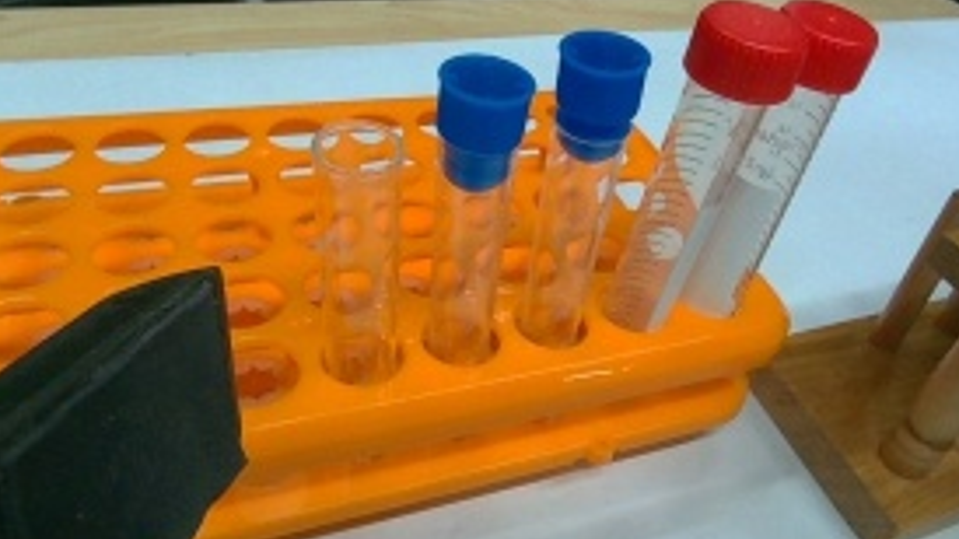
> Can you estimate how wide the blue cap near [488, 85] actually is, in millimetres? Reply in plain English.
Width-wise, the blue cap near [488, 85] comes in at 14 mm.
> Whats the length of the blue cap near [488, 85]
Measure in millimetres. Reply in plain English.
End to end, the blue cap near [488, 85] spans about 22 mm.
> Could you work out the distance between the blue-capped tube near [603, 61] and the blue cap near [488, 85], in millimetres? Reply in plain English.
The distance separating the blue-capped tube near [603, 61] and the blue cap near [488, 85] is roughly 23 mm.
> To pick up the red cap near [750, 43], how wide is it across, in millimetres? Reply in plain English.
A gripper closing on the red cap near [750, 43] needs an opening of about 19 mm.
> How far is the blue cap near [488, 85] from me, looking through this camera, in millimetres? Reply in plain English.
Measured from the camera, the blue cap near [488, 85] is 128 mm away.
